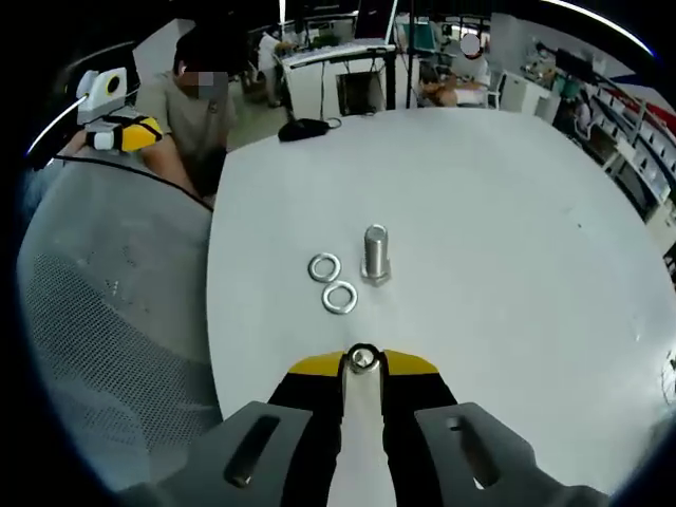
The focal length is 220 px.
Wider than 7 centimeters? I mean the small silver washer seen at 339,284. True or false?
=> false
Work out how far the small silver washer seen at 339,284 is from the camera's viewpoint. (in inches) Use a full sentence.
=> Along the camera's viewing axis, the small silver washer seen at 339,284 is 9.0 inches out.
